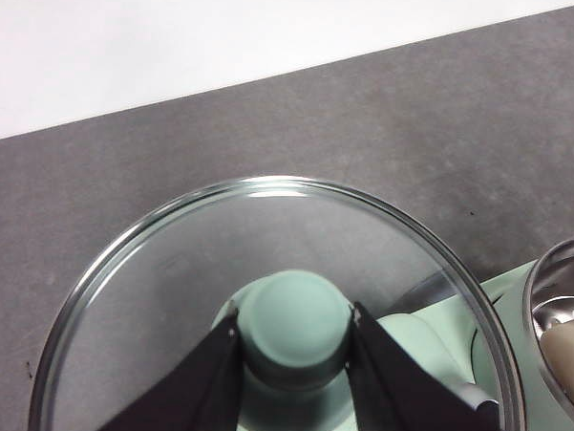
Which object has the greater depth, the spot at pixel (107, 330) or the spot at pixel (372, 119)?
[1] the spot at pixel (372, 119)
[2] the spot at pixel (107, 330)
=> [1] the spot at pixel (372, 119)
How far is the dark desk seen at (269, 130) away from the spot at pixel (519, 427)?
[1] 44cm
[2] 94cm
[3] 65cm
=> [1] 44cm
Depth of the spot at pixel (365, 72) from the viewer?
[1] 125cm
[2] 29cm
[3] 258cm
[4] 61cm
=> [4] 61cm
Distance of the dark desk seen at (269, 130) from the lens?
[1] 53cm
[2] 79cm
[3] 36cm
=> [1] 53cm
closer one? the spot at pixel (414, 320) / the spot at pixel (519, 427)
[1] the spot at pixel (519, 427)
[2] the spot at pixel (414, 320)
=> [1] the spot at pixel (519, 427)
Distance of the spot at pixel (276, 171) from the lens?
[1] 228cm
[2] 107cm
[3] 50cm
=> [3] 50cm
How far from the camera would you say the spot at pixel (350, 101) is?
[1] 57cm
[2] 14cm
[3] 36cm
[4] 23cm
=> [1] 57cm
